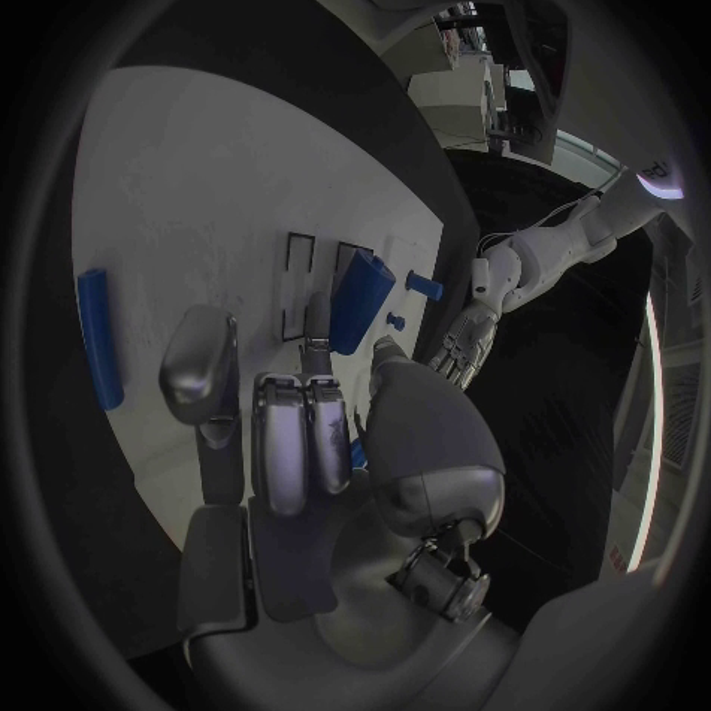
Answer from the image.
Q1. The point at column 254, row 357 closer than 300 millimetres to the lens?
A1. Yes.

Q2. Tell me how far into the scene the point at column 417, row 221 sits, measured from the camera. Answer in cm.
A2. The distance from the camera to the point at column 417, row 221 is 22.5 centimetres.

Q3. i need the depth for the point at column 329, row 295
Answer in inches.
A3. Along the camera's viewing axis, the point at column 329, row 295 is 5.6 inches out.

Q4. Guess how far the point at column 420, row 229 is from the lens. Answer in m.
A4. From the lens, the point at column 420, row 229 is about 0.236 metres away.

